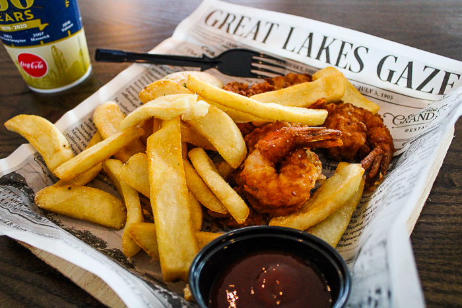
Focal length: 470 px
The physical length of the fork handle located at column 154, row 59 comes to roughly 4.0 in.
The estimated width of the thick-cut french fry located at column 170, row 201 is 0.8 in.
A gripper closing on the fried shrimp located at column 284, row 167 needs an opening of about 1.7 in.
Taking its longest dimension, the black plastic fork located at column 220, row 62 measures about 6.4 in.
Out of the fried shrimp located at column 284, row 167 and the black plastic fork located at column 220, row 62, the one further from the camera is the black plastic fork.
